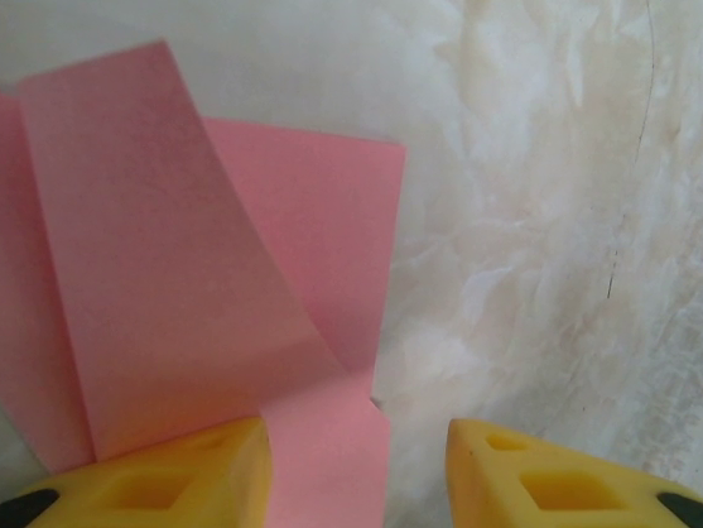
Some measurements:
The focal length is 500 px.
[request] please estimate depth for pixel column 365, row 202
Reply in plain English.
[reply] It's 9.6 centimetres away.
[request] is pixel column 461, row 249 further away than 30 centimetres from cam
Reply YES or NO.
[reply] NO
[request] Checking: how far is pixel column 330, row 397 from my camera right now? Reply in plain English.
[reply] Somewhere near 10.4 centimetres.
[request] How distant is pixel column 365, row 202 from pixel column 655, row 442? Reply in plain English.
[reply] approx 30.0 centimetres
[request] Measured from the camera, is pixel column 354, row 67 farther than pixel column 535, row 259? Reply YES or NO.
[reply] NO
